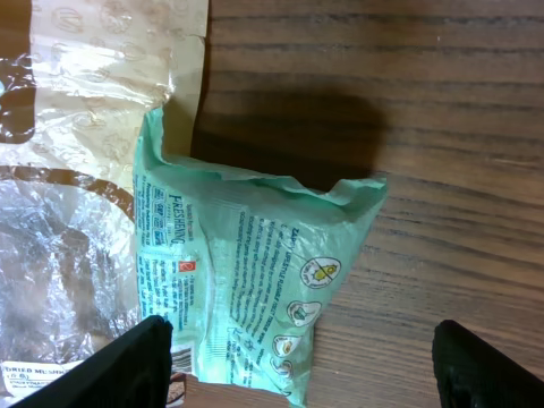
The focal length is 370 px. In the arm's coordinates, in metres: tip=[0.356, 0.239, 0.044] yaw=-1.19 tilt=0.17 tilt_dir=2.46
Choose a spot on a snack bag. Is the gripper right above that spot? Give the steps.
Snack bag: at (66, 64)
Going straight down, the gripper lands at: (317, 297)
Error right in the image ≈ -0.075 m
Error up in the image ≈ 0.060 m
Image right, in the arm's axes = (cos(yaw), sin(yaw)) = (cos(-1.19), sin(-1.19)) = (0.372, -0.928)
Image up, in the arm's axes = (-sin(yaw), cos(yaw)) = (0.928, 0.372)
Move = error right · image right + error up · image up = -0.075 · (0.372, -0.928) + 0.060 · (0.928, 0.372) = (0.028, 0.092) m
Goal = tip + move = (0.356, 0.239) + (0.028, 0.092) = (0.384, 0.331) m
Length of the move = √(0.028² + 0.092²) = 0.096 m
Lined up (within 0.02 m)? 0.096 ≥ 0.02, so no
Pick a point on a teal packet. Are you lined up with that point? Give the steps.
Teal packet: at (249, 239)
Going straight down, the gripper lands at: (317, 297)
Error right in the image ≈ -0.019 m
Error up in the image ≈ 0.018 m
Image right, in the arm's axes = (cos(yaw), sin(yaw)) = (cos(-1.19), sin(-1.19)) = (0.372, -0.928)
Image up, in the arm's axes = (-sin(yaw), cos(yaw)) = (0.928, 0.372)
Move = error right · image right + error up · image up = -0.019 · (0.372, -0.928) + 0.018 · (0.928, 0.372) = (0.010, 0.024) m
Goal = tip + move = (0.356, 0.239) + (0.010, 0.024) = (0.366, 0.263) m
Length of the move = √(0.010² + 0.024²) = 0.026 m
Lined up (within 0.02 m)? 0.026 ≥ 0.02, so no
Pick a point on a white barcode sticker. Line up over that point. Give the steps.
White barcode sticker: at (27, 375)
Going straight down, the gripper lands at: (317, 297)
Error right in the image ≈ -0.129 m
Error up in the image ≈ -0.070 m
Image right, in the arm's axes = (cos(yaw), sin(yaw)) = (cos(-1.19), sin(-1.19)) = (0.372, -0.928)
Image up, in the arm's axes = (-sin(yaw), cos(yaw)) = (0.928, 0.372)
Move = error right · image right + error up · image up = -0.129 · (0.372, -0.928) + (-0.070) · (0.928, 0.372) = (-0.113, 0.094) m
Goal = tip + move = (0.356, 0.239) + (-0.113, 0.094) = (0.243, 0.333) m
Length of the move = √((-0.113)² + 0.094²) = 0.147 m
Lined up before the move (within 0.02 m)? 0.147 ≥ 0.02, so no
